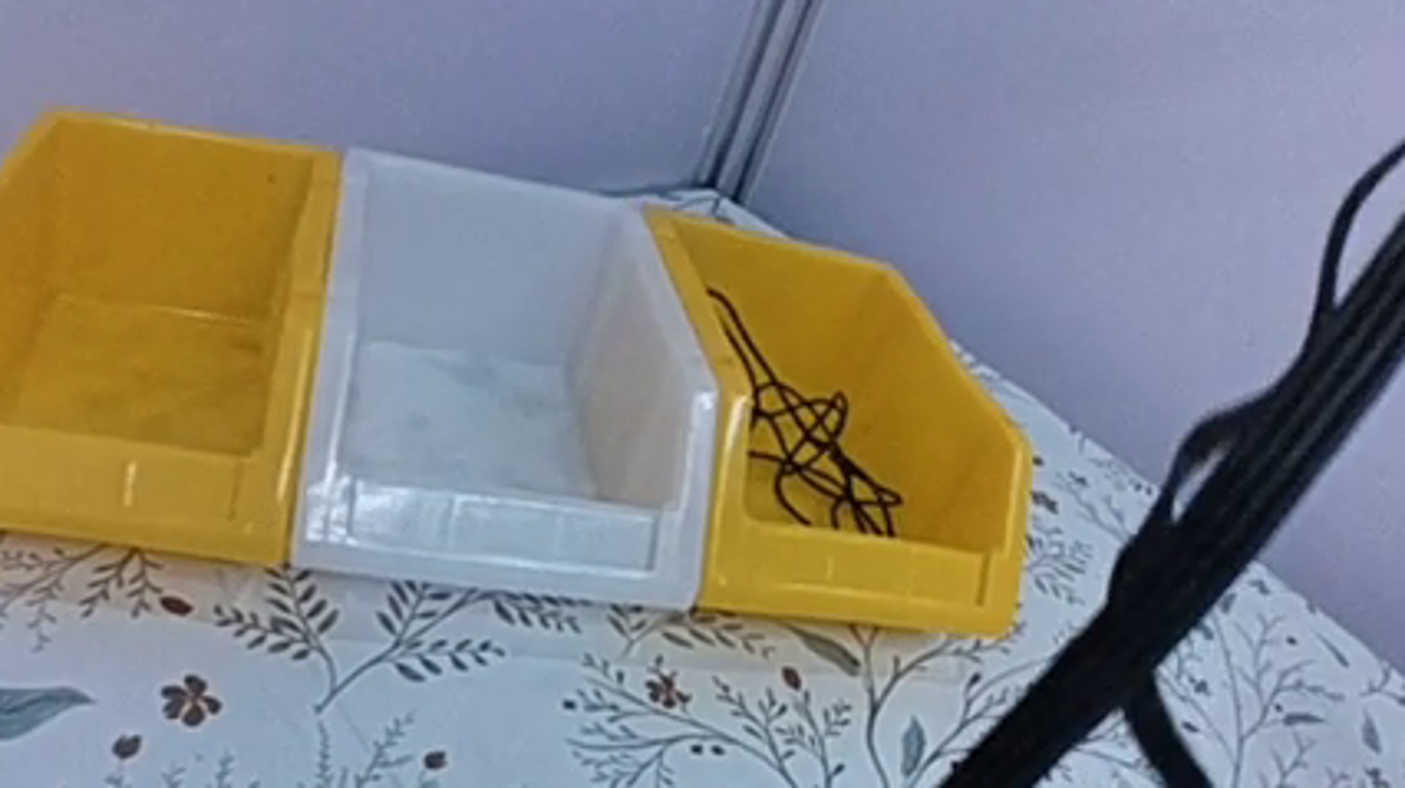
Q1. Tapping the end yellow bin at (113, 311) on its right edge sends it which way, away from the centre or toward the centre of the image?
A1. away from the centre

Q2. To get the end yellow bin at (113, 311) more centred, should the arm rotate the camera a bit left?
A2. yes

